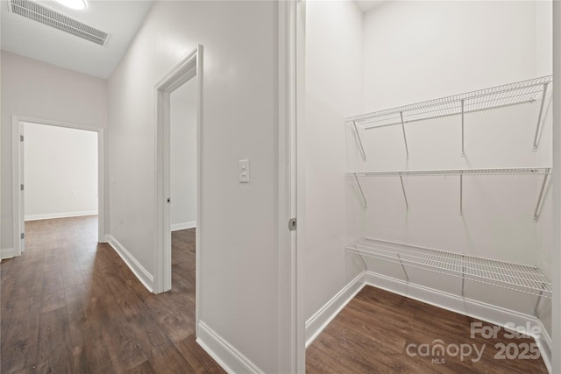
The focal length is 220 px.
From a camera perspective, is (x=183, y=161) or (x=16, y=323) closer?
(x=16, y=323)

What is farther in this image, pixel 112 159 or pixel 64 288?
pixel 112 159

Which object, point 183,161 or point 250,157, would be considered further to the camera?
point 183,161

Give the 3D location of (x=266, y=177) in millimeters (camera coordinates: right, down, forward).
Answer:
(-67, -48, 1086)

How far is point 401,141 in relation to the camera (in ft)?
6.66

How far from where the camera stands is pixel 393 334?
1.51 m

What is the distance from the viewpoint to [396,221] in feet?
6.80

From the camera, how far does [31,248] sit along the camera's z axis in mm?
3320

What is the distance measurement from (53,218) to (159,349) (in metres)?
6.82

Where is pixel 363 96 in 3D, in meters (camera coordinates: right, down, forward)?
(0.86, -0.93, 2.28)

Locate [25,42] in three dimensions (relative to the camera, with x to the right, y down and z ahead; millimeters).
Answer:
(-3201, -1818, 2764)

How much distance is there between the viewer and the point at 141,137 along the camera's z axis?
2402 mm

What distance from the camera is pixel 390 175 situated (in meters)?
2.07

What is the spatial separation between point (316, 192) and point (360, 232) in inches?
36.6

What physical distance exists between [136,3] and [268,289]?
117 inches

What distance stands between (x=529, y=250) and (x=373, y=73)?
1.89 m

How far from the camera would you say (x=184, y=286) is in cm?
221

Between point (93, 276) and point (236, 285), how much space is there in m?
2.22

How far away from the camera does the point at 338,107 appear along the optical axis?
187 cm

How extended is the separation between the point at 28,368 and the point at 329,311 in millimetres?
1872

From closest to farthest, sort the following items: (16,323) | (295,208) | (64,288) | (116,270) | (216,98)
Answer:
(295,208), (216,98), (16,323), (64,288), (116,270)

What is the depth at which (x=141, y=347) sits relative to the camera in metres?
1.42

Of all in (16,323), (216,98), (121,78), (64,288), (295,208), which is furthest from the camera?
(121,78)
